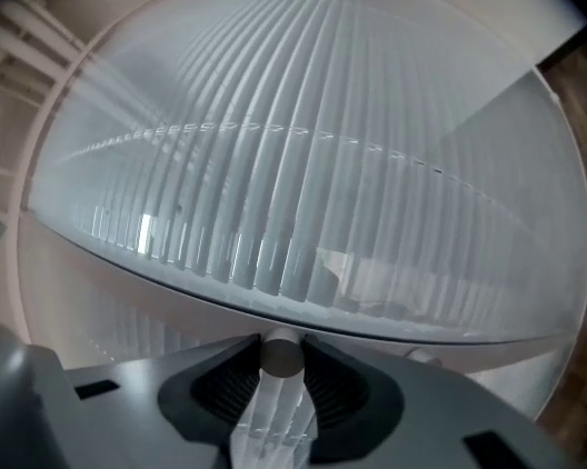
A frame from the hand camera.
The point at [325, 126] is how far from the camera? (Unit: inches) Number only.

5.5

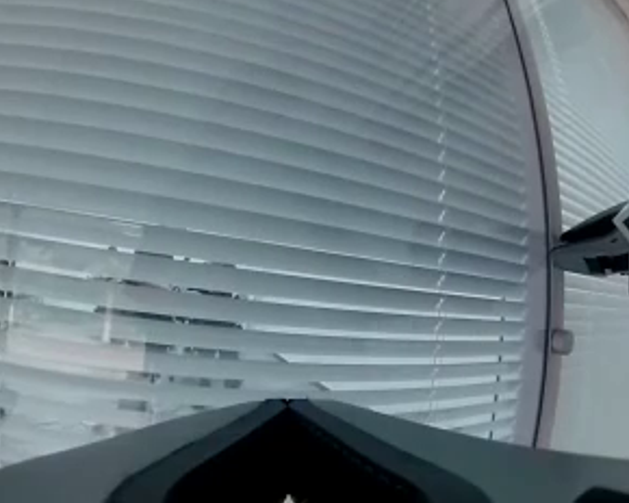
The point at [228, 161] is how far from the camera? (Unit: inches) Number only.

9.0

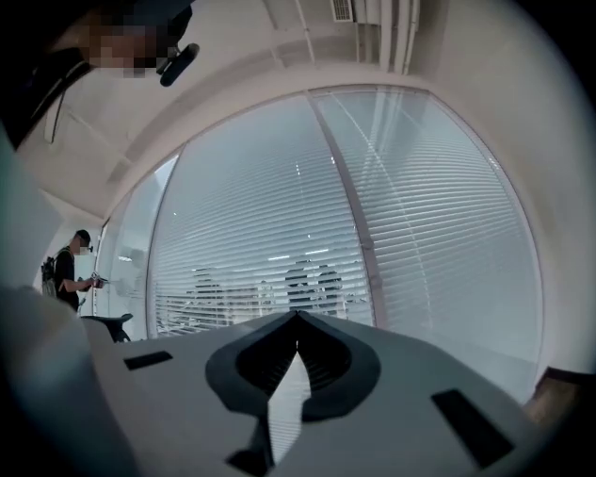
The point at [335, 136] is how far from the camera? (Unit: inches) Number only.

22.4

